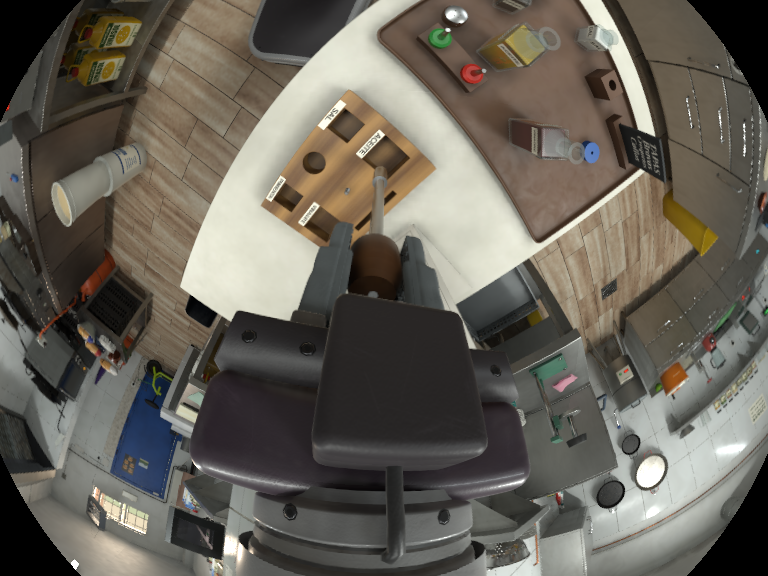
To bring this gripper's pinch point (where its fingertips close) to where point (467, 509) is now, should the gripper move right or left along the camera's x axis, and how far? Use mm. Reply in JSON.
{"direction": "right", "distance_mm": 26}

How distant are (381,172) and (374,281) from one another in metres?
0.182

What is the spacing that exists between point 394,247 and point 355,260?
0.085 feet

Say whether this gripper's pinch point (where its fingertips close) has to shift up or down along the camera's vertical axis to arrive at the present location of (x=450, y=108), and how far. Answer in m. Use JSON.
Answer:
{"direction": "up", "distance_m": 0.216}

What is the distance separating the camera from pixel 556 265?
152.3 centimetres

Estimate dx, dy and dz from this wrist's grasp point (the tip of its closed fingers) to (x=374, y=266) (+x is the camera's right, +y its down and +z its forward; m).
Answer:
(0.001, 0.015, -0.036)

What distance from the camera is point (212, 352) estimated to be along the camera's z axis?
3.974ft

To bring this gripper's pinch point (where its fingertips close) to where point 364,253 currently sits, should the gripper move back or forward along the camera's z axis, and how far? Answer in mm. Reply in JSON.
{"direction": "back", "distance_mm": 31}

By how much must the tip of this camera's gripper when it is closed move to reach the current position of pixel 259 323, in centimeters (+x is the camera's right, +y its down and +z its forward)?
(-3.2, 3.6, -8.8)

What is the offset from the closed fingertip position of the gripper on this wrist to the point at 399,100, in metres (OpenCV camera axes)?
(0.026, -0.224, 0.114)

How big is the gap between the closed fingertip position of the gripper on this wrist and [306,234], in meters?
0.251

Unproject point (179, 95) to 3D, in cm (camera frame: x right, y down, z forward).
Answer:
(-110.5, -104.0, 74.5)

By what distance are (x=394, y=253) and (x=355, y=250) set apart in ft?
0.069

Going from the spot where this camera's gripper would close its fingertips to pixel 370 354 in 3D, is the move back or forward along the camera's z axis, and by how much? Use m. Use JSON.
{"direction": "back", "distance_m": 0.111}

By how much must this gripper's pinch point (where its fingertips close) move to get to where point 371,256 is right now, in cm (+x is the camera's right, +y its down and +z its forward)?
(-0.1, 1.0, -3.3)

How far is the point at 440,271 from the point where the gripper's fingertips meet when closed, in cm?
32.3

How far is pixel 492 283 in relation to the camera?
1.369 metres

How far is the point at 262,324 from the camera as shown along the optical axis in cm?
6.8

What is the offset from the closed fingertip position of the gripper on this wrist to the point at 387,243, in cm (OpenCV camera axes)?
(0.7, 0.1, -2.0)

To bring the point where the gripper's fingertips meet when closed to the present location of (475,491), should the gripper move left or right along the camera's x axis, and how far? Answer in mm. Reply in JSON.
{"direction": "right", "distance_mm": 29}
